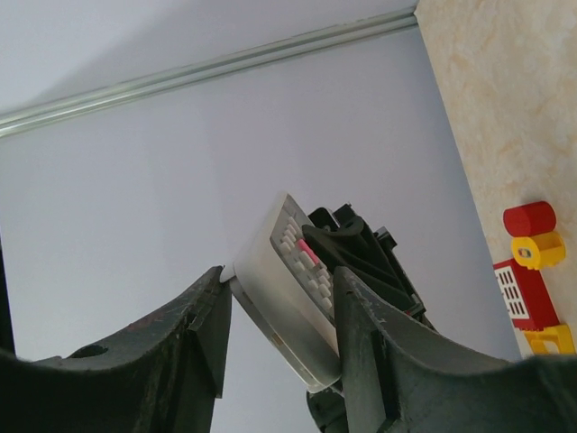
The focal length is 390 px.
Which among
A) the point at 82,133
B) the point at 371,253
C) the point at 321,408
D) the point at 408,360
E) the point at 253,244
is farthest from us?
the point at 82,133

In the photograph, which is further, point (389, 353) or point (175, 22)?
point (175, 22)

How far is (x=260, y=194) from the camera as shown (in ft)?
2.537

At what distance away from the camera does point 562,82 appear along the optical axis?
0.399 metres

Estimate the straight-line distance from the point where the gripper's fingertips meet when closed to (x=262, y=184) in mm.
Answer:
634

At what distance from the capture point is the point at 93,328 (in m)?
0.763

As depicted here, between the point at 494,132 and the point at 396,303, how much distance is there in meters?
0.439

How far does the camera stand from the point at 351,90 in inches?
31.08

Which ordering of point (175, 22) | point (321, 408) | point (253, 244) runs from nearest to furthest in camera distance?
point (253, 244) → point (321, 408) → point (175, 22)

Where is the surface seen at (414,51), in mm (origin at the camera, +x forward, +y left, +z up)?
(789, -256, 335)

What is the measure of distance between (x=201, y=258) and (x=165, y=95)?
1.160 feet

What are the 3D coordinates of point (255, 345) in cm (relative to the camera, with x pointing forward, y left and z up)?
(73.2, 6.2, -24.3)

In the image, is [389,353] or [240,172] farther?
[240,172]

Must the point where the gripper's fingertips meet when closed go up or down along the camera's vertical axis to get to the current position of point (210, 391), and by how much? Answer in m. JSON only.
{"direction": "down", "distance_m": 0.029}

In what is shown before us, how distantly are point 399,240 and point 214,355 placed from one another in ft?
2.182

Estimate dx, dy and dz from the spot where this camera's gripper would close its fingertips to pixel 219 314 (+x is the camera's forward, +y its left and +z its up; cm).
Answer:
(-2.7, 1.9, -0.9)

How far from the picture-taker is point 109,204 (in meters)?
0.797

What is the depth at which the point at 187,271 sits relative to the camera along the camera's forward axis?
2.504 feet

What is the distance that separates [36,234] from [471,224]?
868mm

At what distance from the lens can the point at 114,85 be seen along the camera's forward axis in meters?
0.803

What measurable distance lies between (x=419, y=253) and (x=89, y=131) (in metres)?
0.719

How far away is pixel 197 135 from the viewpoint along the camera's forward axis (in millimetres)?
802

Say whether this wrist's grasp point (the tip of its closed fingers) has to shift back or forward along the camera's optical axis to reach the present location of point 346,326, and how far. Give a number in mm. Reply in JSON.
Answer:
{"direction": "back", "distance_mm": 30}

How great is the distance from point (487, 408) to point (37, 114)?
97.5 cm

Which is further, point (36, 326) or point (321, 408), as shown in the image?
point (36, 326)

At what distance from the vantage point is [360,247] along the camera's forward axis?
0.843 feet

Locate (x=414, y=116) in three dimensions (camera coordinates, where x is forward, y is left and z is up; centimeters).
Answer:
(77.0, -24.9, 19.7)
